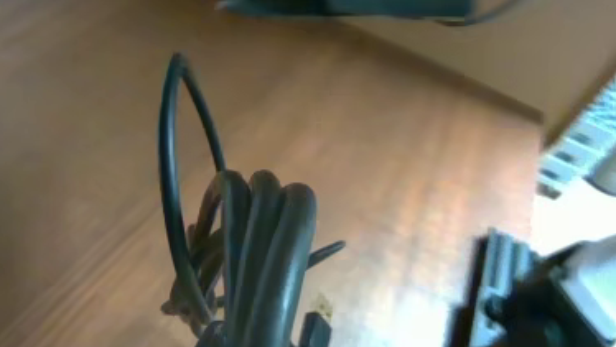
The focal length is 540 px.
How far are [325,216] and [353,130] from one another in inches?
6.79

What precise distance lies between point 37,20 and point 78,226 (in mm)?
371

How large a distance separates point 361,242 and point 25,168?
36.9 centimetres

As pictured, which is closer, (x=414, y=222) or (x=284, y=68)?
(x=414, y=222)

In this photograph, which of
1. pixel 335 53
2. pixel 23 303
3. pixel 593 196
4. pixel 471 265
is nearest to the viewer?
pixel 23 303

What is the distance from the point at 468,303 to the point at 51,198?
449 mm

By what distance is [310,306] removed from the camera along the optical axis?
1.726 feet

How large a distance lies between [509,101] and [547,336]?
1.974ft

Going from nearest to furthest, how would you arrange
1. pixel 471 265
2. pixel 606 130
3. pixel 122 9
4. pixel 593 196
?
pixel 471 265 < pixel 122 9 < pixel 606 130 < pixel 593 196

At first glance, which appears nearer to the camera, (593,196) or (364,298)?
(364,298)

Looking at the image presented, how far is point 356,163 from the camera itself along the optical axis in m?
0.70

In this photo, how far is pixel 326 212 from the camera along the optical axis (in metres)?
0.62

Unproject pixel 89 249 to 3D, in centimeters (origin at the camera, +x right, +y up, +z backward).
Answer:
(-20.7, -7.2, -49.1)

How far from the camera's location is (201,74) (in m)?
0.73

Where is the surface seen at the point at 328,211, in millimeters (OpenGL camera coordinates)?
(22, -43, -622)

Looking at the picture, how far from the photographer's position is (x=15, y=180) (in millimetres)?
518

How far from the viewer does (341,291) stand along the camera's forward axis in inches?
21.60

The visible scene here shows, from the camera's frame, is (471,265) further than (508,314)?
Yes

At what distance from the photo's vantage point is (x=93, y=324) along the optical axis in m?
0.44

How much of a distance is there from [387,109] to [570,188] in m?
1.81

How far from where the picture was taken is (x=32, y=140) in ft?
1.84

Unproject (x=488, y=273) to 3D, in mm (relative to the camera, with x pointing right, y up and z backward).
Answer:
(194, -109, -603)

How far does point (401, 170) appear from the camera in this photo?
71.3 cm
